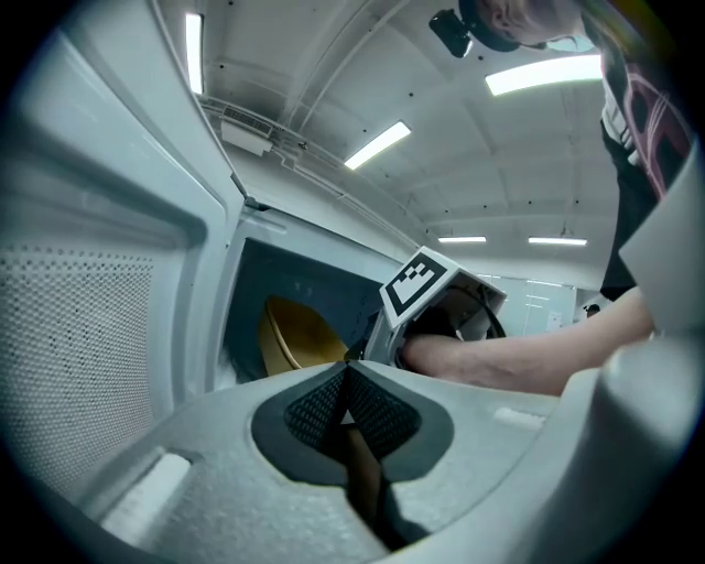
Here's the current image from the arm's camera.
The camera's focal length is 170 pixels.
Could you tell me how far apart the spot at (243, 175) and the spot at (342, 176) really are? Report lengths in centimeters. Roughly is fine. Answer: Around 207 cm, point to point.
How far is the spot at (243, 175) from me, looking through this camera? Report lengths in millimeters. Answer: I'd say 2643 mm.
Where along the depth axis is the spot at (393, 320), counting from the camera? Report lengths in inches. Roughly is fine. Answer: I'd estimate 5 in.
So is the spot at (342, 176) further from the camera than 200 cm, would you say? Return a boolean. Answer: True
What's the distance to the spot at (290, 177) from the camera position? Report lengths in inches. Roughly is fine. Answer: Around 122 in.
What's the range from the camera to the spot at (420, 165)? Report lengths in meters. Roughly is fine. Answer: Close to 2.93 m.
